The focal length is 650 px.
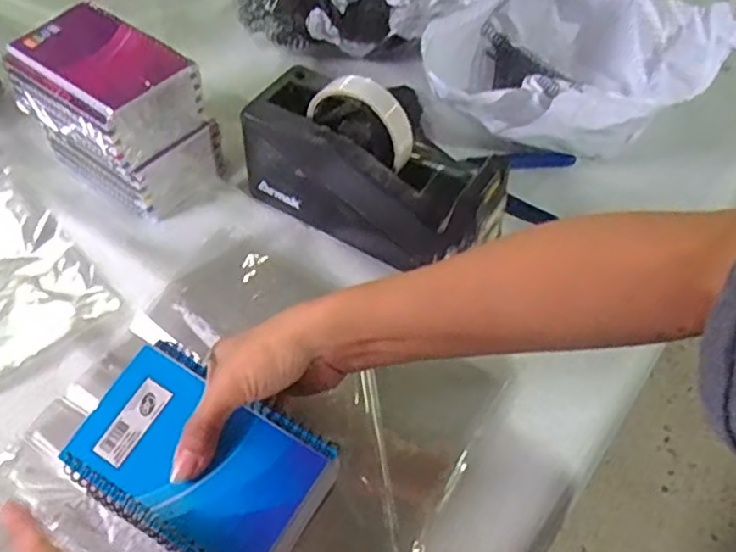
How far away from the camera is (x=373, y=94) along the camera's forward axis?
0.465 metres

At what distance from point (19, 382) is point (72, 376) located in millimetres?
38

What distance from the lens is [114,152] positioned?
1.561 feet

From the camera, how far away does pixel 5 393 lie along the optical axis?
0.436m

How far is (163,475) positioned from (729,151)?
0.565 m

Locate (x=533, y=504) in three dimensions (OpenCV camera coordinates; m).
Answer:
(0.103, 0.143, 0.406)

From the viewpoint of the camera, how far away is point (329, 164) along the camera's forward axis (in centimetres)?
48.2

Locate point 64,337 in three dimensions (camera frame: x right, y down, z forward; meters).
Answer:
(-0.226, 0.045, 0.466)

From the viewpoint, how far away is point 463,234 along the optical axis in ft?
1.508

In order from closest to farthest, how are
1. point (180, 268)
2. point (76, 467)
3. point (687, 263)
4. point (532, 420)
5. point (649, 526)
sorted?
1. point (687, 263)
2. point (76, 467)
3. point (532, 420)
4. point (180, 268)
5. point (649, 526)

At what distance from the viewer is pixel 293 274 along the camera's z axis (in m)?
0.508

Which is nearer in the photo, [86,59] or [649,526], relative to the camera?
[86,59]

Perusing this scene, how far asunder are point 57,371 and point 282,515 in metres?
0.218

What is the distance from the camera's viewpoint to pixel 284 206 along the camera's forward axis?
21.27 inches

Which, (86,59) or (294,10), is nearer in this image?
(86,59)

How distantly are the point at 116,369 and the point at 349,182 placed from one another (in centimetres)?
21.5

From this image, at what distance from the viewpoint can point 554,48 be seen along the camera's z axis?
715 millimetres

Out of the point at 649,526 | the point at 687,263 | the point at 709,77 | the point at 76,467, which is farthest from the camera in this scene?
the point at 649,526

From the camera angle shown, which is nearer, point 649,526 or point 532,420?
point 532,420

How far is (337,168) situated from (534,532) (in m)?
0.279

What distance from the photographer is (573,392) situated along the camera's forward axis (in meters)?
0.450

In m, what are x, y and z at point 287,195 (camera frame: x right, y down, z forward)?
(-0.065, -0.065, 0.527)

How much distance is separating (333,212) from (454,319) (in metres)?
0.205
